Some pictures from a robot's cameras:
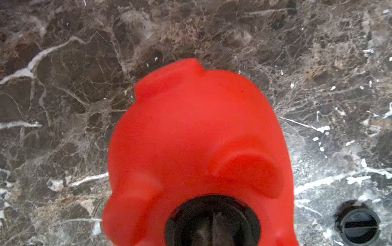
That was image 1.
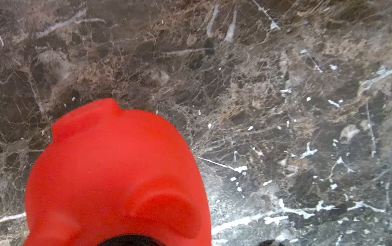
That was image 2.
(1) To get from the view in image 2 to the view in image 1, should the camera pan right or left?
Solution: Left
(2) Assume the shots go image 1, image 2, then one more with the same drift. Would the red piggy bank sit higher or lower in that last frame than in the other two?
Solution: Lower
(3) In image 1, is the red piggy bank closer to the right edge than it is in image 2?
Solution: Yes
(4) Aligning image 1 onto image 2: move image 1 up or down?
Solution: Down
